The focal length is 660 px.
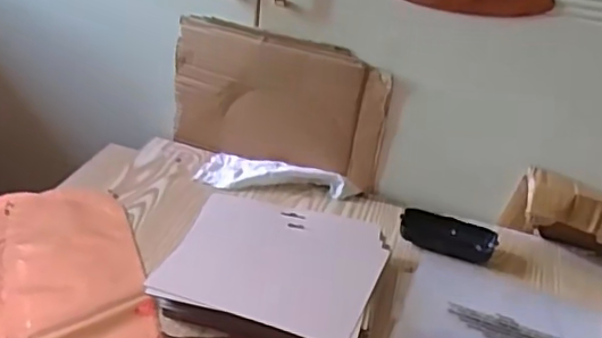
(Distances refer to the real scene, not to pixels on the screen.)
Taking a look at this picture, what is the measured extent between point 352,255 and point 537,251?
244 mm

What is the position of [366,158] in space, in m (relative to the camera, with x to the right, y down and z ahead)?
(0.085, -0.014, 0.855)

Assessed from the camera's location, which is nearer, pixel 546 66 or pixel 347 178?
pixel 546 66

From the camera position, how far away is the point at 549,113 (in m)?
0.77

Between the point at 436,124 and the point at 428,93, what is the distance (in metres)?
0.04

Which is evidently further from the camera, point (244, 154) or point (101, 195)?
point (244, 154)

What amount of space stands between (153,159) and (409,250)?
36.0 centimetres

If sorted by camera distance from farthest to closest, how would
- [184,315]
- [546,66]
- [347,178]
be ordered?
[347,178], [546,66], [184,315]

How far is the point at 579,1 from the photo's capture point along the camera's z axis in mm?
728

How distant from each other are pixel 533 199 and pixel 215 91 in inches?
16.67

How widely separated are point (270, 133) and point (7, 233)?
343mm

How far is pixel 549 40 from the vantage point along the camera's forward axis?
741mm

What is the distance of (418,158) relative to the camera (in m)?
0.83

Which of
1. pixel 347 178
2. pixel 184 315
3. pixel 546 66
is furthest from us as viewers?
pixel 347 178

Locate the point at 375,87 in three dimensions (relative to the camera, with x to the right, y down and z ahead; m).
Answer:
(0.091, -0.099, 0.808)

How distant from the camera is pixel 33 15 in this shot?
109.0cm

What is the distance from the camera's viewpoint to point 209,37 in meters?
0.85

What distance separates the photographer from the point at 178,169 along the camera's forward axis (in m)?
0.87

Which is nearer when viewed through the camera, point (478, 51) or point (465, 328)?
point (465, 328)

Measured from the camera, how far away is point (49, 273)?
2.171 ft

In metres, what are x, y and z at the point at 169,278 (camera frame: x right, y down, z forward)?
(-0.123, 0.103, 0.622)

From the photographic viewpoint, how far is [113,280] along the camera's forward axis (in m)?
0.67

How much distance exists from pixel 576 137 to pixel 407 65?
0.711 feet
